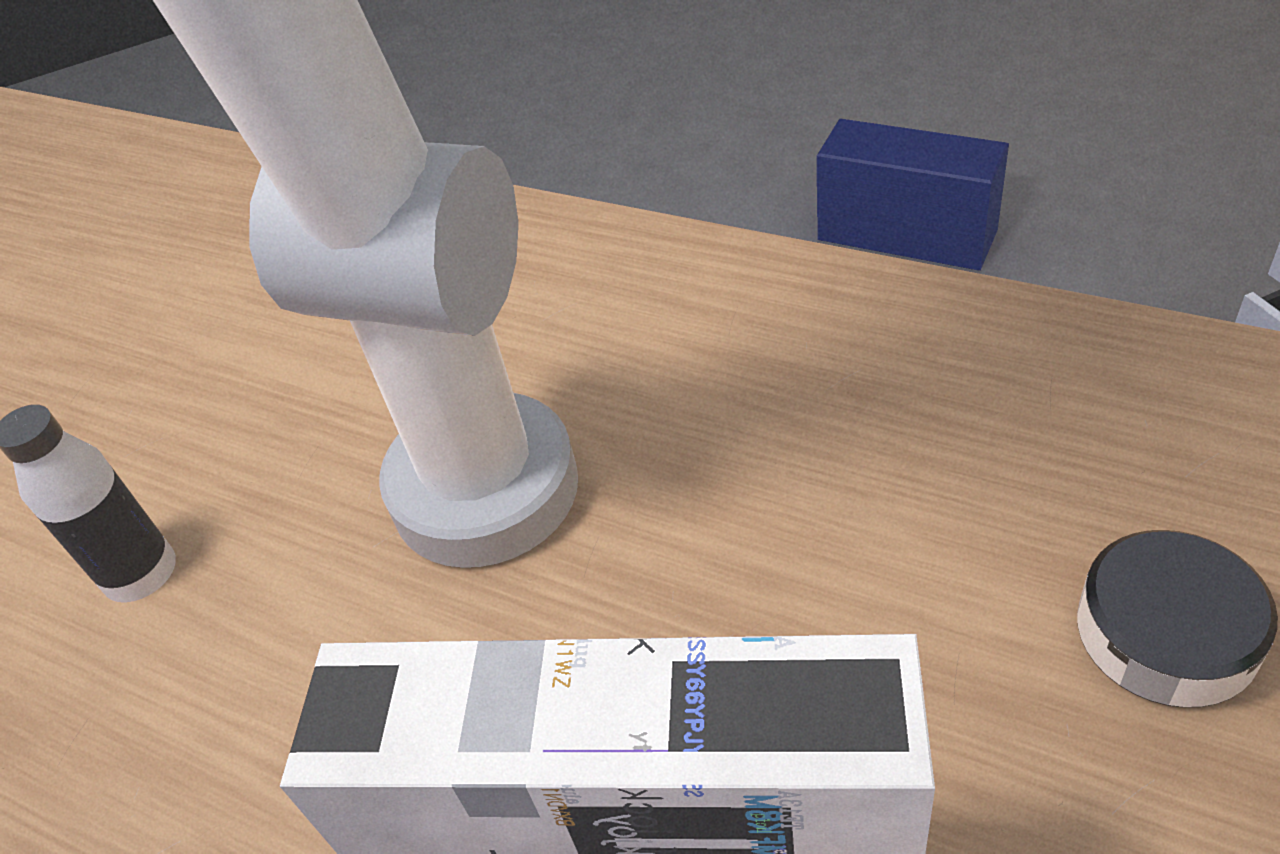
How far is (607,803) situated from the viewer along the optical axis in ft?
1.242

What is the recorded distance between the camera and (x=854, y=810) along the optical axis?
0.370m

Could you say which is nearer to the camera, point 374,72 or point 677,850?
point 677,850

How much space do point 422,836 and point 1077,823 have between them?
294 millimetres

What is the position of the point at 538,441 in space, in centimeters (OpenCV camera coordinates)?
(-6.0, 0.9, 65.4)

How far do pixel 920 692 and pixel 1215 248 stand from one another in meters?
1.939

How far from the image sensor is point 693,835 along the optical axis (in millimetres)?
395

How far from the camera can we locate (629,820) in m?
0.388

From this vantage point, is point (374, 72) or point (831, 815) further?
point (374, 72)

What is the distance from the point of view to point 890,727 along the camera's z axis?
37.0cm

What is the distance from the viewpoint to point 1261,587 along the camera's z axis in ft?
1.731

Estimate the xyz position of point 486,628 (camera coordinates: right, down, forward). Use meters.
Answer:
(-0.085, 0.112, 0.612)

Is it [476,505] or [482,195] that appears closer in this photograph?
[482,195]

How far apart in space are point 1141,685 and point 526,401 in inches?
14.59

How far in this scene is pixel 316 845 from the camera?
1.771 feet

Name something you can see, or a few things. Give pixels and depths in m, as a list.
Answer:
- can (1176,618): 0.523 m

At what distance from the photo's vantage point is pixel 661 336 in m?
0.752
